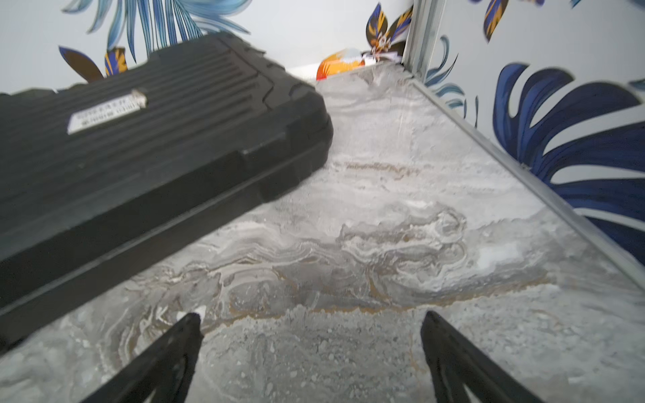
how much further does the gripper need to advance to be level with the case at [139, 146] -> The fingertips would draw level with the case at [139, 146] after a forward move of 4.0 inches.
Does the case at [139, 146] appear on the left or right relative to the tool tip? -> Measured against the claw, the case at [139, 146] lies left.
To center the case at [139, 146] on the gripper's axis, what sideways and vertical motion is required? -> The in-plane displacement from the gripper axis to the case at [139, 146] amounts to 5.1 inches left and 1.8 inches up.
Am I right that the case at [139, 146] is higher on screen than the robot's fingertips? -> Yes.
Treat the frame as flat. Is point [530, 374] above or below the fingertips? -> In the frame, point [530, 374] is below the fingertips.
